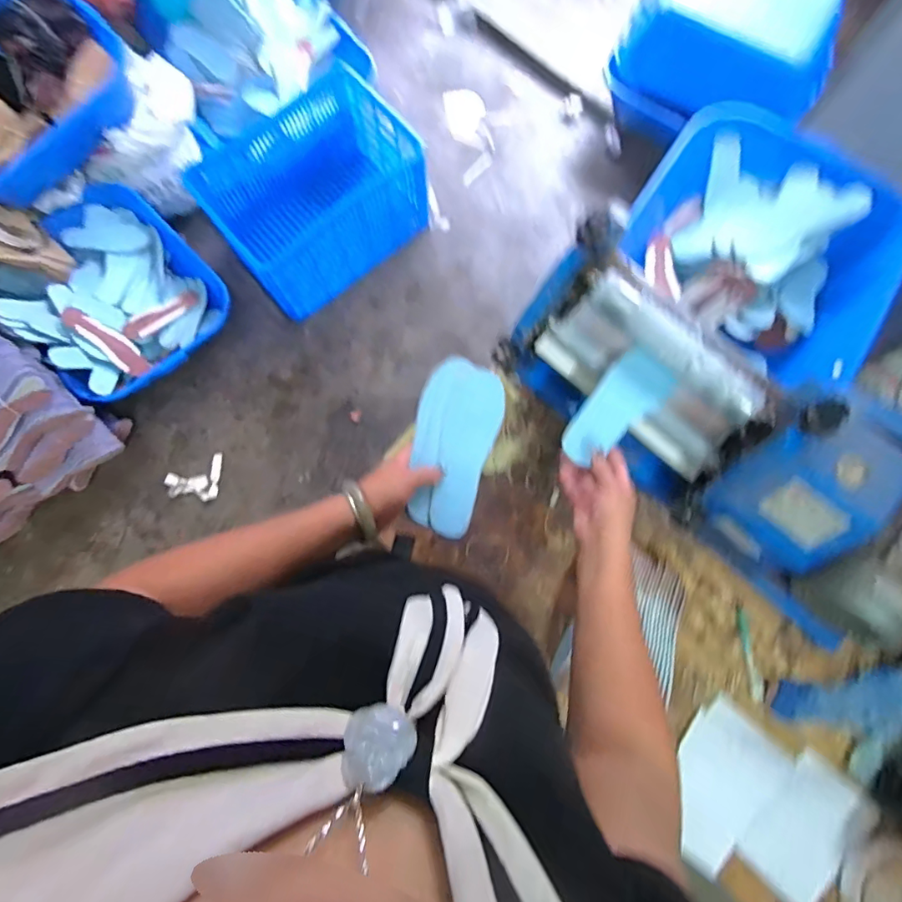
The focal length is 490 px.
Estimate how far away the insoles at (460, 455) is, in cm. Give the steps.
Opposite edges: (476, 364), (423, 526)
Real span ~ 21.4 cm
Span in the image = sqrt((476 - 423)**2 + (526 - 364)**2) = 170 px
Distance = focal length * real span / span in the image = 490 * 21.4 / 170 = 61.7 cm
